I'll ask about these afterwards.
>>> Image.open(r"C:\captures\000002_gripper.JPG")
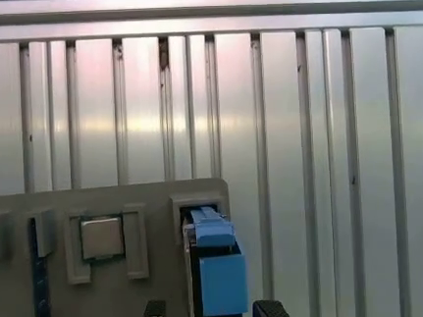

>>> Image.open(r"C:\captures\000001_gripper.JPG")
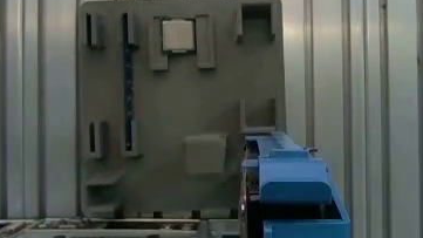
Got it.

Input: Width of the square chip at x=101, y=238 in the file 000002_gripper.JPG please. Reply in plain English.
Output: roughly 0.033 m
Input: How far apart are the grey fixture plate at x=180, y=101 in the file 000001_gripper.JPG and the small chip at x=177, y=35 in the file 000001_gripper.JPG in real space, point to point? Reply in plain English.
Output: Straight line: 0.067 m.
